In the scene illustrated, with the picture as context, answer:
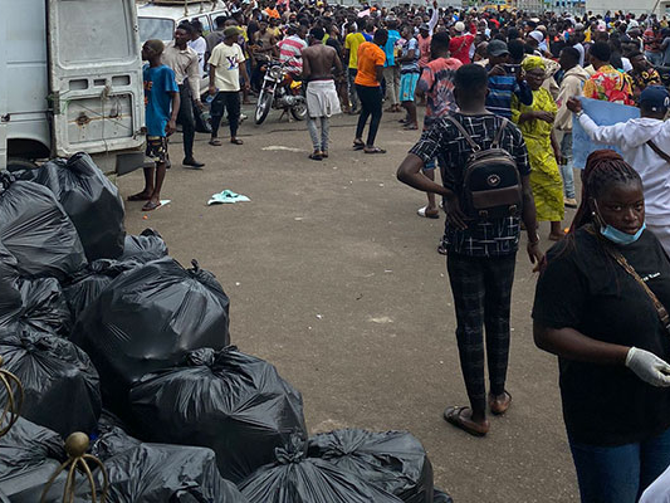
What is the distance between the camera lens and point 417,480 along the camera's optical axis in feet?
8.98

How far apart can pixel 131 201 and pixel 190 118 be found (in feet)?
4.89

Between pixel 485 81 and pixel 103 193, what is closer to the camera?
pixel 485 81

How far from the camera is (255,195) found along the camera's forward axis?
28.7ft

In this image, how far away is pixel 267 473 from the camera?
8.32 ft

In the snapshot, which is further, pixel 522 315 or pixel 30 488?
pixel 522 315

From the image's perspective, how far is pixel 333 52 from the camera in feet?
33.8

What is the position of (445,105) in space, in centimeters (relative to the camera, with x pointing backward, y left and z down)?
(-763, -99, -131)

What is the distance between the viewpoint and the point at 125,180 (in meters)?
9.42

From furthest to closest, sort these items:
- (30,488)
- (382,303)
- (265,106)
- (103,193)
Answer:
(265,106) > (382,303) > (103,193) > (30,488)

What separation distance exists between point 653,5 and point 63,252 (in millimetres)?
35639

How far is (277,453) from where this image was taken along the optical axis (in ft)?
8.47

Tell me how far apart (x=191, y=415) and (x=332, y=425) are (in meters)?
1.40

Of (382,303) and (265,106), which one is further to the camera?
(265,106)

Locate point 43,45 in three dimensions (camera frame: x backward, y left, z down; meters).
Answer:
(-6.88, 2.34, -1.65)

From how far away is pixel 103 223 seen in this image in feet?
15.7

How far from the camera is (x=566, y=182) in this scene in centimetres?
854

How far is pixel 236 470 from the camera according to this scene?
2.87m

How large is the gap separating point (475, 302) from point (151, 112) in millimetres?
5057

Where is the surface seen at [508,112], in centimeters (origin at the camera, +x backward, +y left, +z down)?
(-684, -139, -111)

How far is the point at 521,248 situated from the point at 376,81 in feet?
13.7

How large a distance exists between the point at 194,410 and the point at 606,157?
1.60 meters

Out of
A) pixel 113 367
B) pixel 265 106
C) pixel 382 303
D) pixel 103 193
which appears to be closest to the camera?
pixel 113 367
